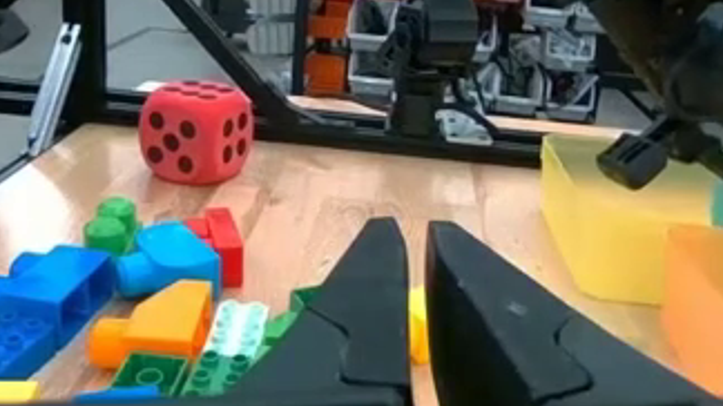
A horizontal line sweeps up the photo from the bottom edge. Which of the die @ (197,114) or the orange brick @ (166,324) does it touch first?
the orange brick
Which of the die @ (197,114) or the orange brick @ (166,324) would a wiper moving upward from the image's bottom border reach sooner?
the orange brick
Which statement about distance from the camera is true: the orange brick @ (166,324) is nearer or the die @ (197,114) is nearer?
the orange brick is nearer
